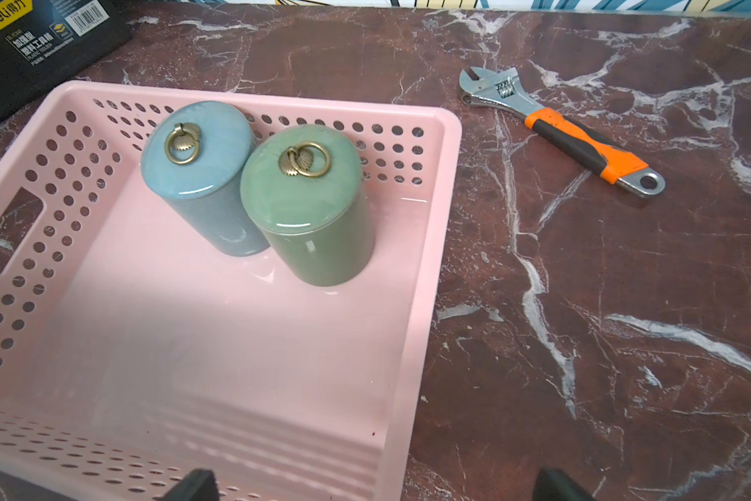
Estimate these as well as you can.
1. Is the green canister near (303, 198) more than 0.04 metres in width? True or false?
True
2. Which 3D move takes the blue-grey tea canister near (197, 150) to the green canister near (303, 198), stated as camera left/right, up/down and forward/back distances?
Right by 0.072 metres, then down by 0.033 metres, then back by 0.017 metres
